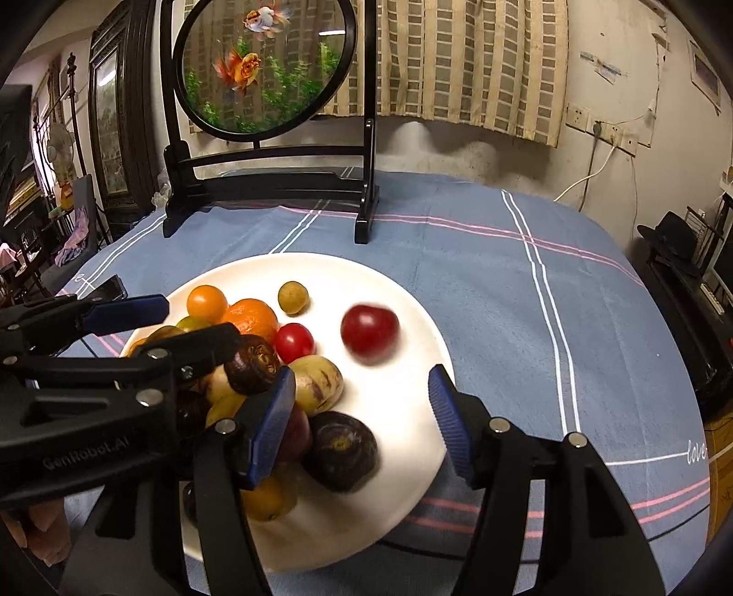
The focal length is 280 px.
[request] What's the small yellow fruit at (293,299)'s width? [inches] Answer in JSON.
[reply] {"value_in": 1.0}
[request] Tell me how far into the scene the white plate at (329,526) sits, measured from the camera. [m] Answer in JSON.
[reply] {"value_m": 0.111}
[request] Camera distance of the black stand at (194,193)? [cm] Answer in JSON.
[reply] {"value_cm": 41.4}
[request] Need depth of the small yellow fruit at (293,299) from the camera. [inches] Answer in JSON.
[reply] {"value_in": 8.9}
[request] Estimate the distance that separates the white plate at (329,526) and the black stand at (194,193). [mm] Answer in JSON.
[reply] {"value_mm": 515}
